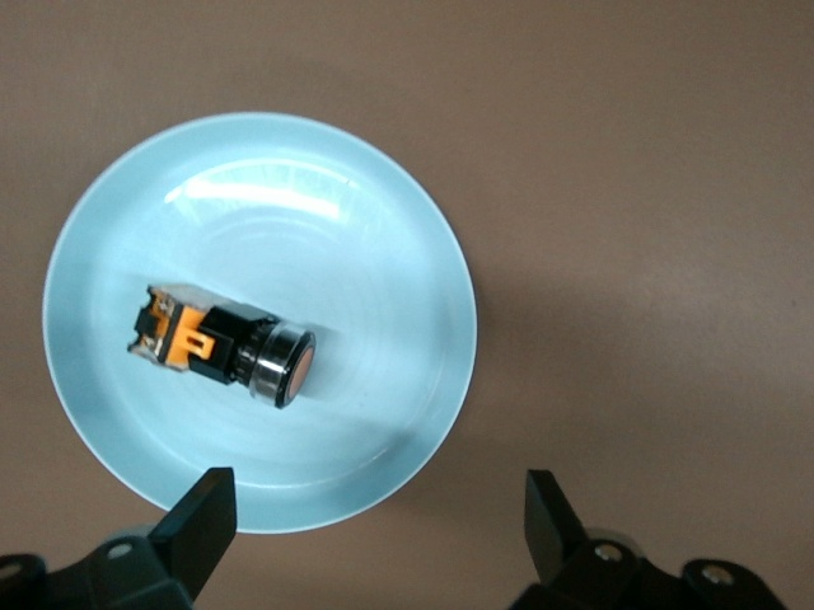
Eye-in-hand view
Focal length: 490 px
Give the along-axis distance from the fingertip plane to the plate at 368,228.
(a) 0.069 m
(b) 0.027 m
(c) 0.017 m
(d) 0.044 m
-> a
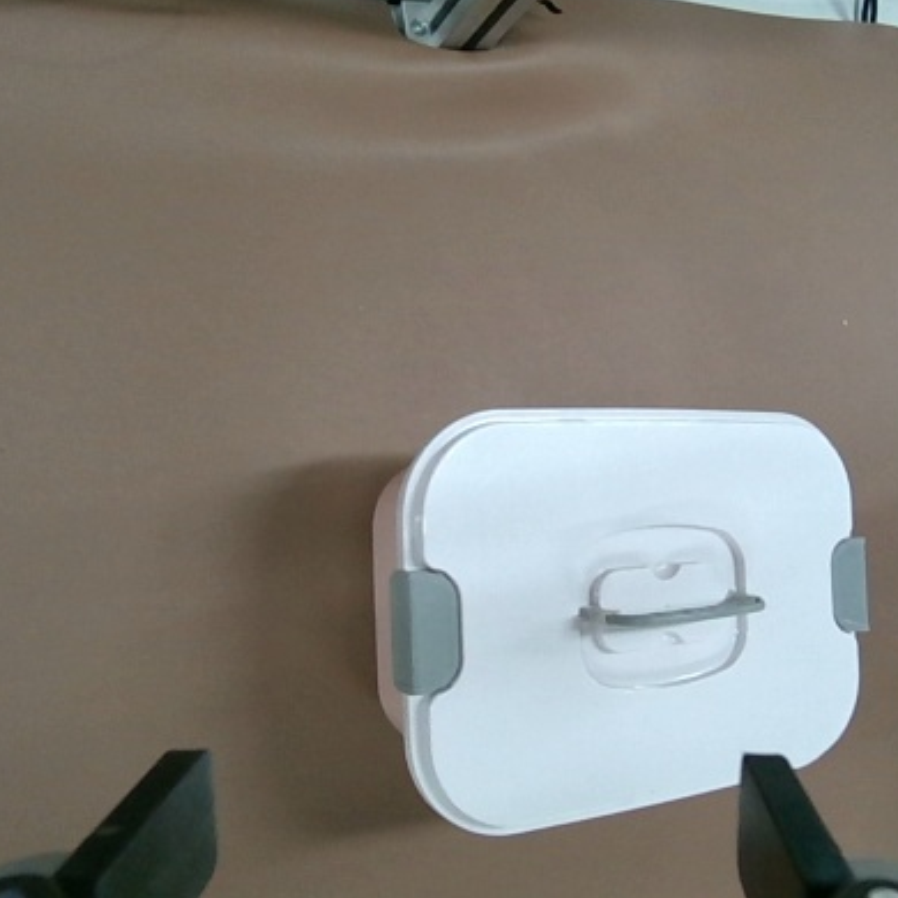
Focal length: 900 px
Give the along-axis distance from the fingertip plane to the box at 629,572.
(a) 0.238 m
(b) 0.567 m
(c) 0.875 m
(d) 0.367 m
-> d
